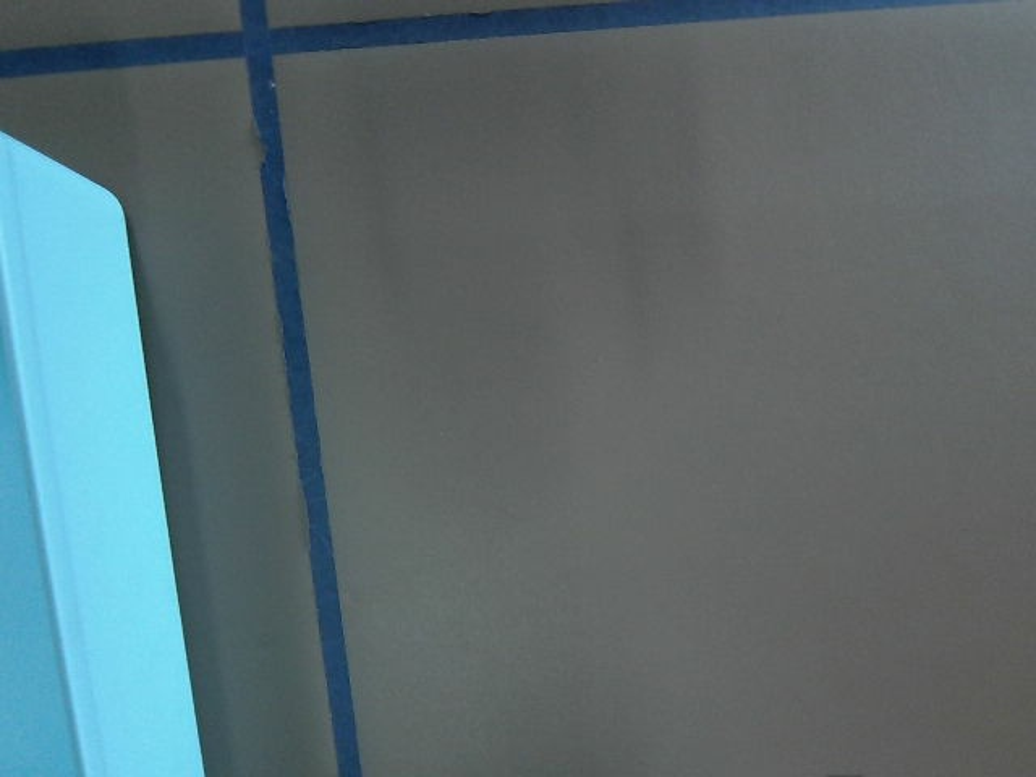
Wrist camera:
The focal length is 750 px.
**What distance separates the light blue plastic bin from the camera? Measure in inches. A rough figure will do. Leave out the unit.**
9

